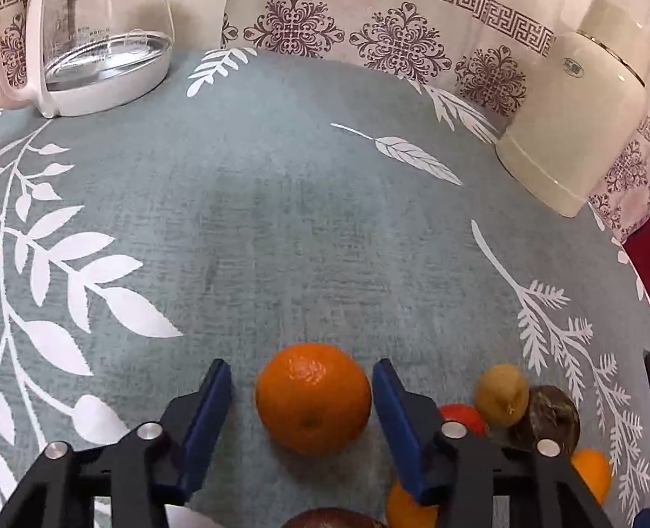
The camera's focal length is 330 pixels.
how far away is the orange at pixel column 314, row 397 from the camera in this shot
9.3 cm
how far away is the point at column 264, row 277 from the camera in this shot
15.1 cm
how far away is the point at column 123, row 92 from the camera in this shot
22.7 cm
how far away is the point at column 578, row 254 from the camera in this shot
24.3 cm
how far away is the point at column 411, row 95 from the camera in this shot
34.1 cm
how far away is the point at column 230, row 496 from the camera in this shot
9.2 cm
